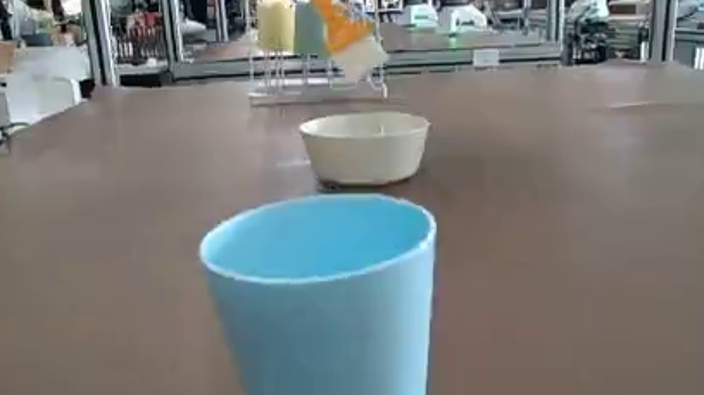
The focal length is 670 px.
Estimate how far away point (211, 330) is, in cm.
34.5
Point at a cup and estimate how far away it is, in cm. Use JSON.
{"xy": [318, 333], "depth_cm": 19.7}
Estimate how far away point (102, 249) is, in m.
0.469
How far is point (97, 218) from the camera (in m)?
0.541
